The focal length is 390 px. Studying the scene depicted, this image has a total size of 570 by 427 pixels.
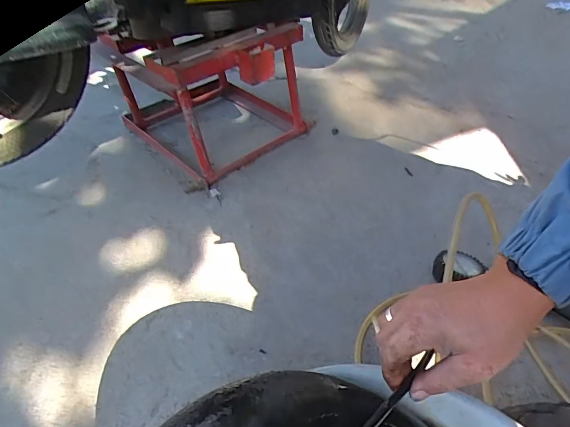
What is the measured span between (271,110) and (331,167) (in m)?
0.259

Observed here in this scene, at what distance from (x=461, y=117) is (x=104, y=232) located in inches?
34.37

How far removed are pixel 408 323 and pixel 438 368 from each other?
45 mm

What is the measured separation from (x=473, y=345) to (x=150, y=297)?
0.475m

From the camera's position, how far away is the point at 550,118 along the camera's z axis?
3.312ft

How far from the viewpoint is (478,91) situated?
108.1 centimetres

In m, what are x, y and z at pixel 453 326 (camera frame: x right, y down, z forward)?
(0.132, 0.088, 0.307)

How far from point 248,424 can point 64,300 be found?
1.586ft

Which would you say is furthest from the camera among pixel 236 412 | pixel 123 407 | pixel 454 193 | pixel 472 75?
pixel 472 75

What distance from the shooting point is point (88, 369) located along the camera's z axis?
0.537 meters

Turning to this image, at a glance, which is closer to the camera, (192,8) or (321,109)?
(192,8)

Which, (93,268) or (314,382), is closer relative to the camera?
(314,382)

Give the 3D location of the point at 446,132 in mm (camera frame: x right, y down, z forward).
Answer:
(388, -196, 945)

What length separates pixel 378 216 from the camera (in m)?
0.761

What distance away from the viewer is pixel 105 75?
4.075 ft

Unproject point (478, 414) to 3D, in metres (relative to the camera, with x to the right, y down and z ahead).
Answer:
(0.173, 0.180, 0.352)

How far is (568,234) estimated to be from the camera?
0.938 feet

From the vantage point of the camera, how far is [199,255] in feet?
2.248

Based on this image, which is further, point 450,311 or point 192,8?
point 192,8

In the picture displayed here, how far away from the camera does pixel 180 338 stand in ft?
1.851

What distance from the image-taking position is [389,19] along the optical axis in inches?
58.86

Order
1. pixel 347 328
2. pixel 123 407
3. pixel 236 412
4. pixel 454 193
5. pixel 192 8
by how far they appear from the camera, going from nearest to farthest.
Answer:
pixel 236 412 → pixel 123 407 → pixel 347 328 → pixel 192 8 → pixel 454 193

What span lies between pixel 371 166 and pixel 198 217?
1.265 feet
